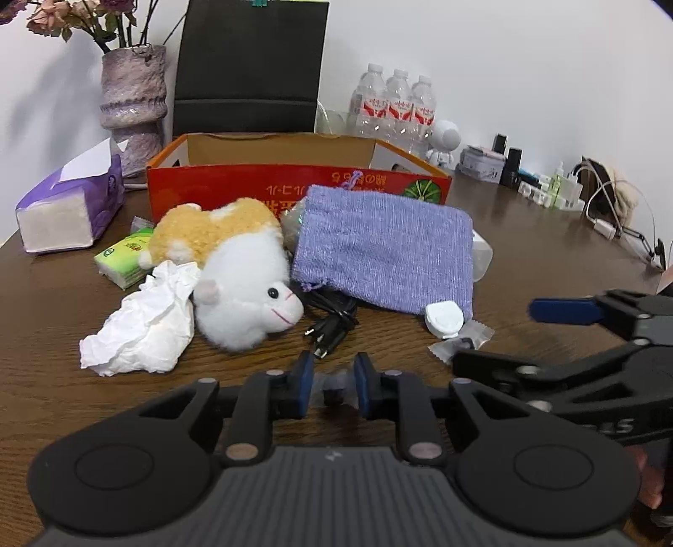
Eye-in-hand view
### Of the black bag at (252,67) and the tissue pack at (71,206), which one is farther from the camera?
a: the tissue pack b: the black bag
b

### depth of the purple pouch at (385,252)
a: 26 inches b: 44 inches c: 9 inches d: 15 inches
c

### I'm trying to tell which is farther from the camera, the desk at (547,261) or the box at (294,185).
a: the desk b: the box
a

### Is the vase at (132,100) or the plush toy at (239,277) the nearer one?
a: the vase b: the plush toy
b

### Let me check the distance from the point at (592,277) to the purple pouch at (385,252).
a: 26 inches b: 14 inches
b

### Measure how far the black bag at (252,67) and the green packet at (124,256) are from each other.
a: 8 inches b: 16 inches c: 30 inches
b

